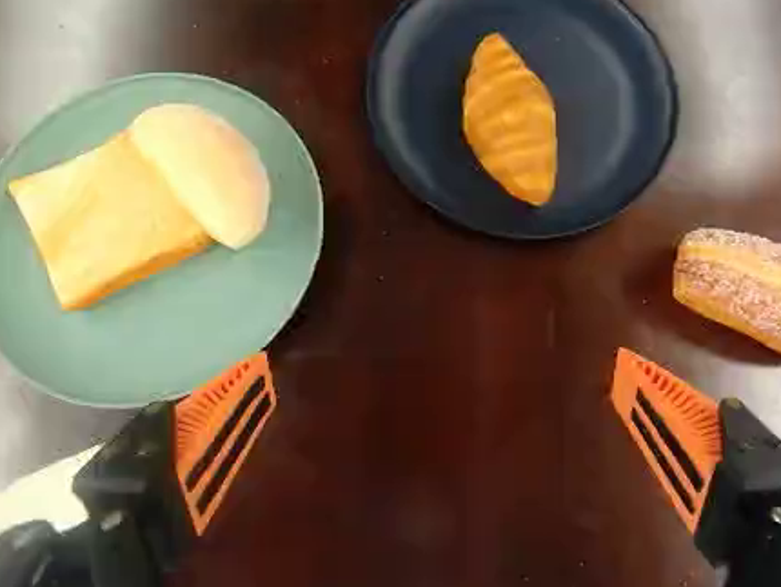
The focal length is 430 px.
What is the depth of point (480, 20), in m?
0.384
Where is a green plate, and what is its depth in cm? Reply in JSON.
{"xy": [207, 342], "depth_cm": 31.4}
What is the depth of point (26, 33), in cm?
36.6
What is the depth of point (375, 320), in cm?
32.9
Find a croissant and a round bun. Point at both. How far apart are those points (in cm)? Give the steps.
Croissant: pixel (513, 120), depth: about 31.9 cm
Round bun: pixel (207, 169), depth: about 28.9 cm
Offset in the image plane: about 21.3 cm
Depth offset = 31.9 - 28.9 = 3.0 cm
Total distance = sqrt(offset in the image plane^2 + depth offset^2) = sqrt(21.3^2 + 3.0^2) = 21.5 cm
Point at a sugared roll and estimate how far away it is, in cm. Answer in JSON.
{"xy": [769, 300], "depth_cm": 28.6}
